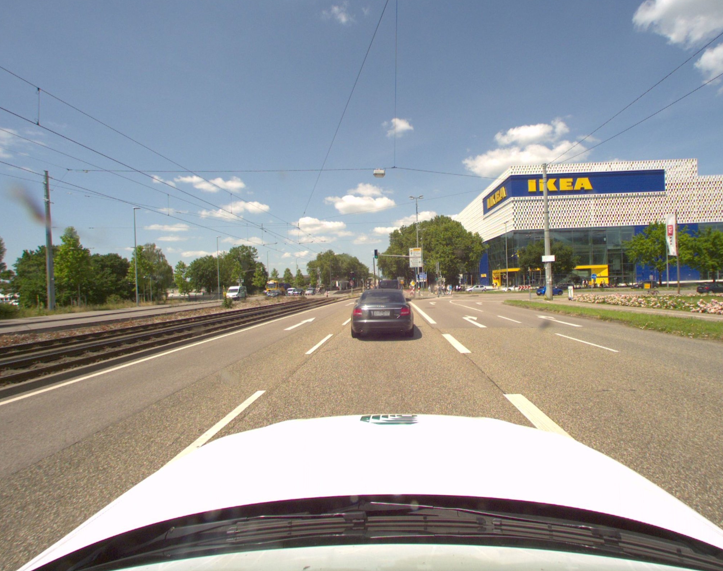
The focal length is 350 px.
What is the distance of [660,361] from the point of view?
6.27 m

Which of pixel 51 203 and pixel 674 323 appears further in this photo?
pixel 51 203

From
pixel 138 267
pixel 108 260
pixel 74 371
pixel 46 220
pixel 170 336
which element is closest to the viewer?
pixel 74 371

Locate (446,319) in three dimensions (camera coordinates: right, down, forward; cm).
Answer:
(373, 145, 1485)

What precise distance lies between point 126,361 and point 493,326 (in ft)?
35.1

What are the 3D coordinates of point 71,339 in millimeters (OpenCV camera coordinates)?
(-10415, 1917, 13432)

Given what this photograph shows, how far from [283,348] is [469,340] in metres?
4.84

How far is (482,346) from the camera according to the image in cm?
835

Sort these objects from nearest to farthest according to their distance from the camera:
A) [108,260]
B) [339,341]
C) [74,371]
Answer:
[74,371]
[339,341]
[108,260]

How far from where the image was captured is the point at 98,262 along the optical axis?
3063 inches

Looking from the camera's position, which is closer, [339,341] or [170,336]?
[339,341]

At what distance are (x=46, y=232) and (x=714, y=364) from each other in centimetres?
4290

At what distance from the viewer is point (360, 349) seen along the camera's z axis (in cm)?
836

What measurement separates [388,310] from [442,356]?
8.52 ft

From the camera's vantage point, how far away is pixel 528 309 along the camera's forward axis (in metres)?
19.7

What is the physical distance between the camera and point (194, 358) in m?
7.88

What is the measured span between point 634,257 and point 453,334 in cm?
8701

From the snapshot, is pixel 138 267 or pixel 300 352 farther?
pixel 138 267

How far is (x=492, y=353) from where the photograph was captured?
742 cm

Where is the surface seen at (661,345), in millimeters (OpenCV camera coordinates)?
(7155, 1401, 7861)

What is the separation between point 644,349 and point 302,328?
402 inches

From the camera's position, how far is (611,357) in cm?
671

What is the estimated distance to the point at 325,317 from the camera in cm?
1721
